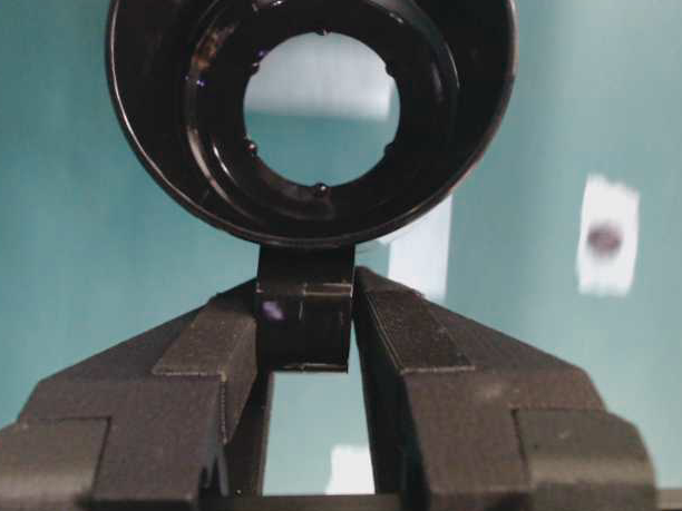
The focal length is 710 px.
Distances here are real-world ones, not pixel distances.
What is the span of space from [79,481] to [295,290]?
5.7cm

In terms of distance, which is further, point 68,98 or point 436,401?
point 68,98

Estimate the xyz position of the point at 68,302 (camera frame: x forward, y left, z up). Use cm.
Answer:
(22.2, 8.6, -1.5)

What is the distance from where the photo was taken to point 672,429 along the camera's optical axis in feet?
0.743

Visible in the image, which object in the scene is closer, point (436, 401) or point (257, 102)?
point (436, 401)

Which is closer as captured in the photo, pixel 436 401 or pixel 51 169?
pixel 436 401

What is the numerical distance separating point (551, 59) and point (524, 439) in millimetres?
169

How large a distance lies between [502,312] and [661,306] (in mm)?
50

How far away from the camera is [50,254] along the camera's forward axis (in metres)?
0.221

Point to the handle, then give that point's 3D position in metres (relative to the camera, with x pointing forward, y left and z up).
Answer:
(305,308), at (0.125, 0.006, -0.009)

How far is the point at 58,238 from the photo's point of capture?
0.725ft

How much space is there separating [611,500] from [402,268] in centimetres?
15.1

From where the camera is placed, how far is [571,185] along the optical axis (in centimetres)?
22.2

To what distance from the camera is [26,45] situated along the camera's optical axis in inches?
8.58

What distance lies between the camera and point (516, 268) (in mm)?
223

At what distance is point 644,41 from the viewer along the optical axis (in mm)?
220

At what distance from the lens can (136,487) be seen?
73mm

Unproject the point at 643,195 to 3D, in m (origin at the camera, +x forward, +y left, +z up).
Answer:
(0.223, -0.095, 0.019)
